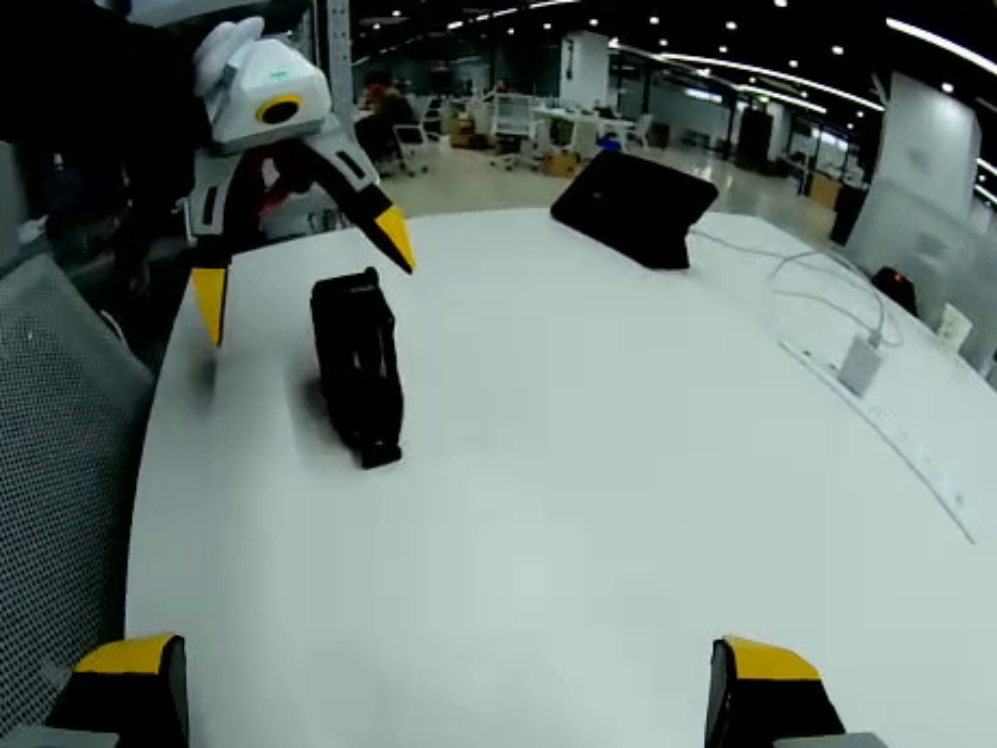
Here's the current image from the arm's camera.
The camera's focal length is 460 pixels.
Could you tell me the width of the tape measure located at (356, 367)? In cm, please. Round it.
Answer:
About 5 centimeters.
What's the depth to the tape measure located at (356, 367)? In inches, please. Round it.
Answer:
About 10 inches.
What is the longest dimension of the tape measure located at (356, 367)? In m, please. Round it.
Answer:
About 0.12 meters.
